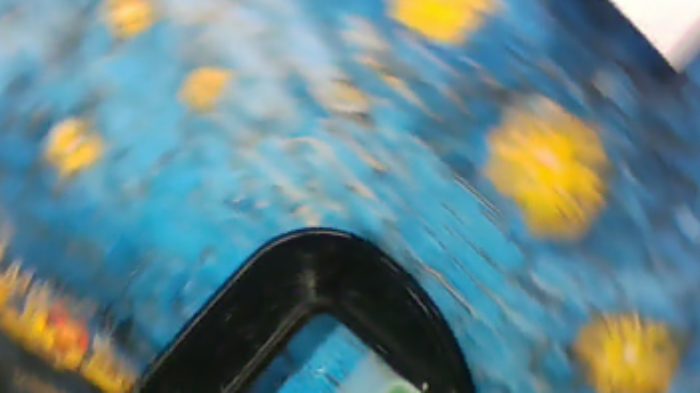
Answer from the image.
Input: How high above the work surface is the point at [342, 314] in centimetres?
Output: about 1.5 centimetres
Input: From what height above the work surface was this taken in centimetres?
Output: about 46.6 centimetres
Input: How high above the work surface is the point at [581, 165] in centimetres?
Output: about 0.0 centimetres
